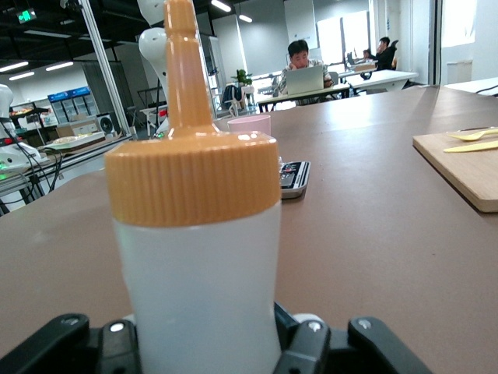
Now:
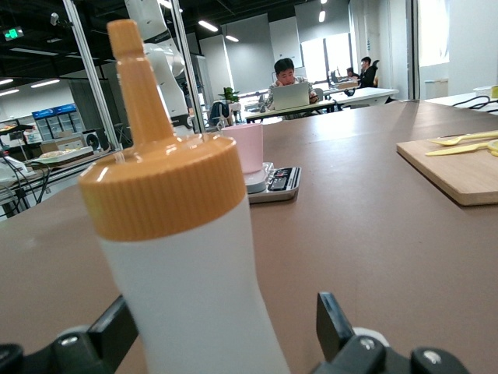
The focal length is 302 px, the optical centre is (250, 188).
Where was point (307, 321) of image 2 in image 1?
hidden
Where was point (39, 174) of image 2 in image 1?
[52, 161]
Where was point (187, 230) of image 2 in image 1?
moved
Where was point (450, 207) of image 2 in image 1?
[468, 213]
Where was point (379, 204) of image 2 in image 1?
[391, 207]
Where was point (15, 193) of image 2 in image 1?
[29, 179]
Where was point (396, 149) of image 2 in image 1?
[412, 143]
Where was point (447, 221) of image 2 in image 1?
[463, 230]
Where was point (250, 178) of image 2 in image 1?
hidden
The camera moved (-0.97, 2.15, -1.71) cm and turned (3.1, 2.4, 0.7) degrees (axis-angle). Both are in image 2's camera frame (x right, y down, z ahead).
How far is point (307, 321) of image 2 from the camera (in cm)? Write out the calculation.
Same point in image 1: hidden, so can't triangulate
Depth ≈ 22.9 cm
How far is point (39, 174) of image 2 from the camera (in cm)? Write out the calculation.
Same point in image 1: (52, 161)
Lens distortion: small
Corrected for the turn = (52, 161) rotated by (-3.1, -2.4, -0.7) degrees = (34, 179)
Disparity in x = 34 - 39 = -5 px, too small to triangulate
Depth ≈ 148.0 cm
